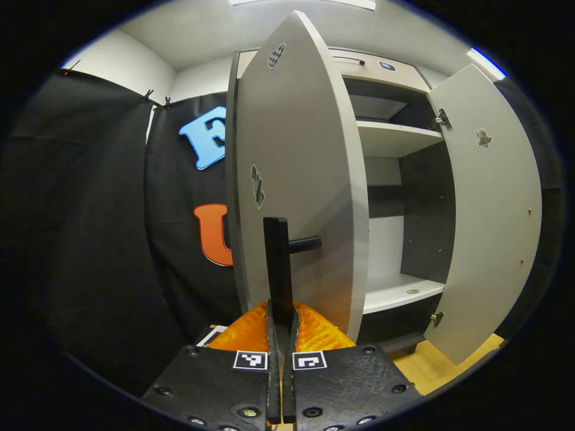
Give the depth of point column 247, row 85 relative to the camera. (in m) Tell me briefly.
The depth of point column 247, row 85 is 0.254 metres.

Point column 362, row 272 and point column 402, row 111: which of them is farther from the lens? Answer in a sentence.
As for point column 362, row 272 and point column 402, row 111, the farther away is point column 402, row 111.

Quick one: how much further out is point column 409, row 105 than point column 264, row 188? (in m) Answer in a sentence.
Measured from the camera, point column 409, row 105 sits behind point column 264, row 188 by 0.175 metres.

how far between point column 350, row 211 and point column 362, row 272
(in m) Answer in a sentence.
Point column 362, row 272 lies at a distance from point column 350, row 211 of about 0.047 metres.

Estimate the real-world distance between point column 264, row 188 and point column 402, row 111. (in m) Answer in a sentence.
Point column 402, row 111 lies at a distance from point column 264, row 188 of about 0.562 metres.

